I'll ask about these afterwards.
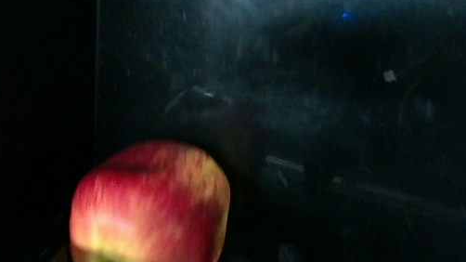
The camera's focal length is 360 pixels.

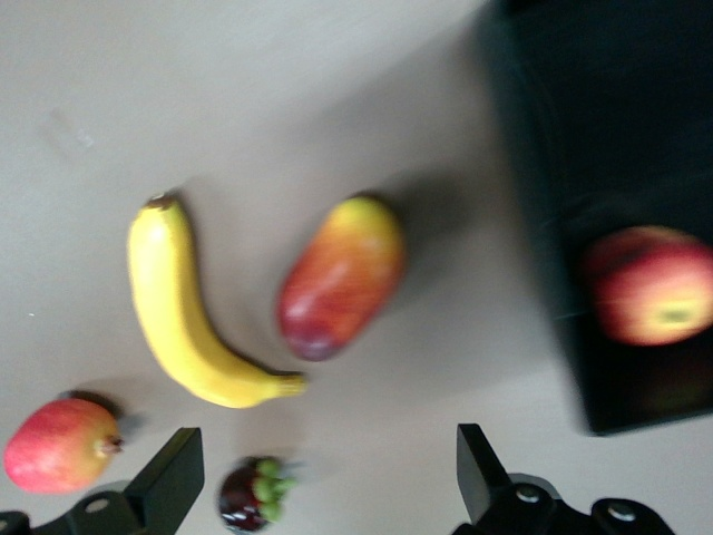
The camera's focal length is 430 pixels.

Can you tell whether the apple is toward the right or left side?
right

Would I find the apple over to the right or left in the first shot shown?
left

